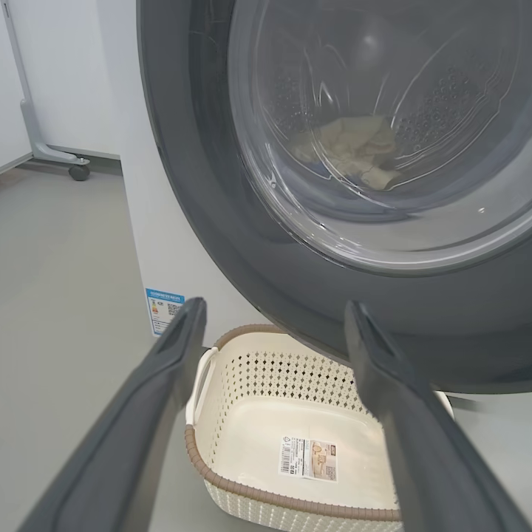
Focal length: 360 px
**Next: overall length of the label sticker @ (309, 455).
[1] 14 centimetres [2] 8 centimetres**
2

